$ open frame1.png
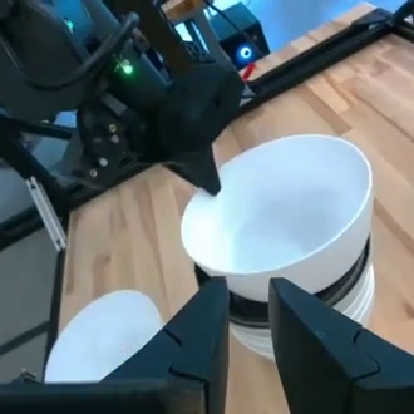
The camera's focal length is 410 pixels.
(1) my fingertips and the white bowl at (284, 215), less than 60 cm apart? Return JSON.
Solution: {"value": true}
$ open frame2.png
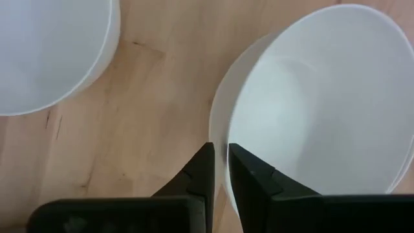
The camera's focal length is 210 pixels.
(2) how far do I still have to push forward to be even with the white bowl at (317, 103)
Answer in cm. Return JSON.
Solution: {"value_cm": 9.1}
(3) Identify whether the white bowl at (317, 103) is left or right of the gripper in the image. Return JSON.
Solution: {"value": "right"}
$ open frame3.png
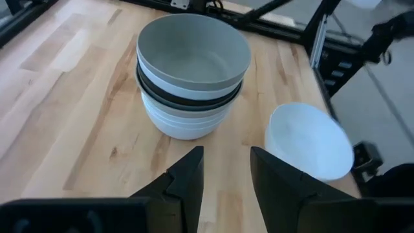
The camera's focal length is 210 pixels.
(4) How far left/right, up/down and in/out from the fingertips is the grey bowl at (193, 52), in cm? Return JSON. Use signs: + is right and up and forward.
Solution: {"right_cm": -3.7, "up_cm": 3.9, "forward_cm": 27.6}
